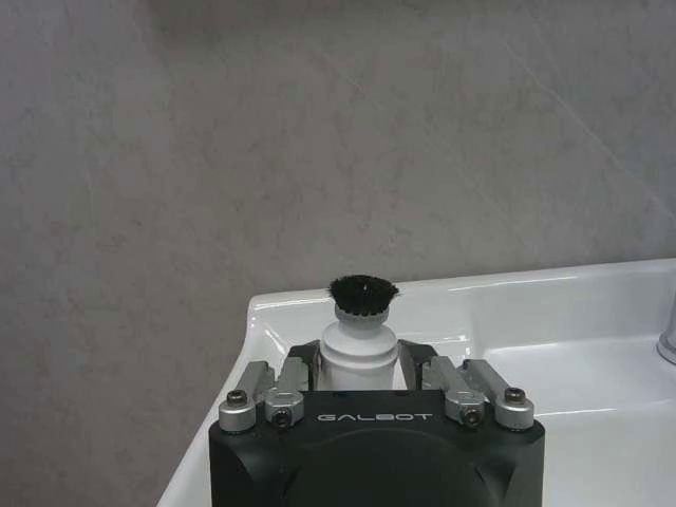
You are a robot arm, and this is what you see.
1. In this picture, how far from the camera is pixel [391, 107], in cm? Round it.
Roughly 37 cm
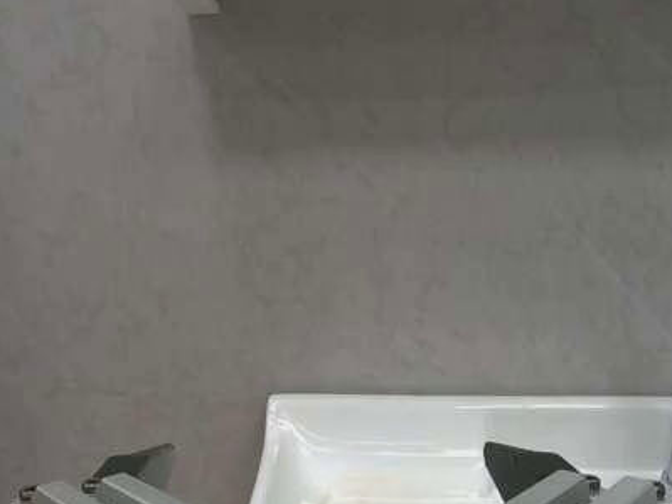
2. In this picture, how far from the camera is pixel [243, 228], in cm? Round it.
Roughly 64 cm
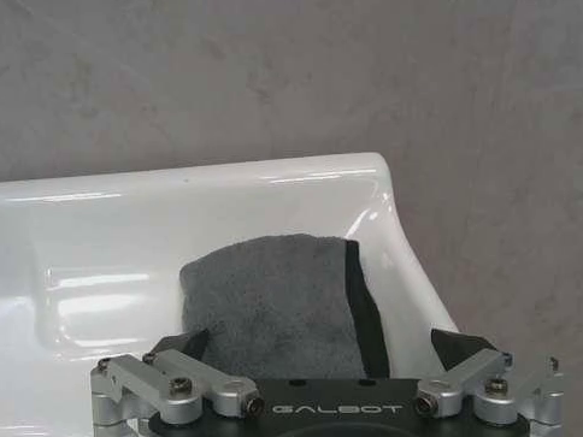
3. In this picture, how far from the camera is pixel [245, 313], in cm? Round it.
Roughly 22 cm
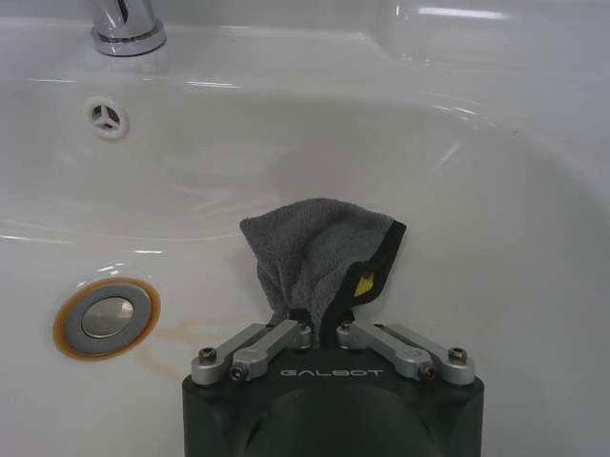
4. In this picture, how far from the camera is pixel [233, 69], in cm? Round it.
Roughly 24 cm
